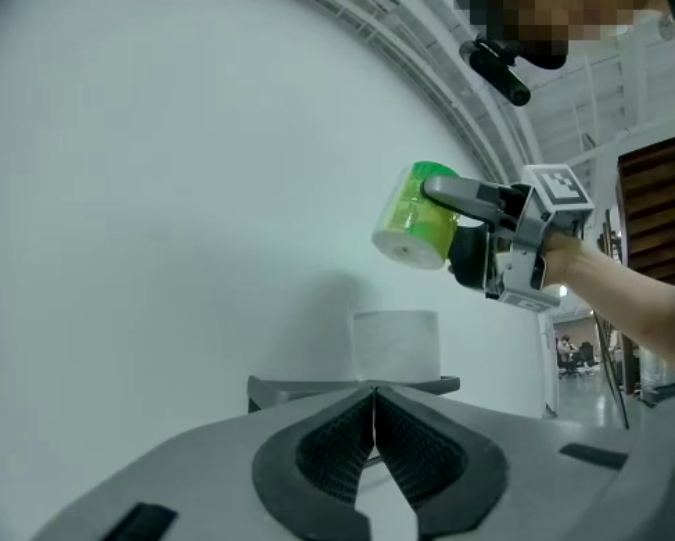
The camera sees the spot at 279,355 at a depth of 21.9 centimeters.
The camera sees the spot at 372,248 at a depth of 35.7 centimeters.
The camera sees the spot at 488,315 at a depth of 65.4 centimeters.
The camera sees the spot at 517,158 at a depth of 119.3 centimeters.
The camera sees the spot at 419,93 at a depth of 104.3 centimeters.
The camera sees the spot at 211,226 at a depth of 21.6 centimeters.
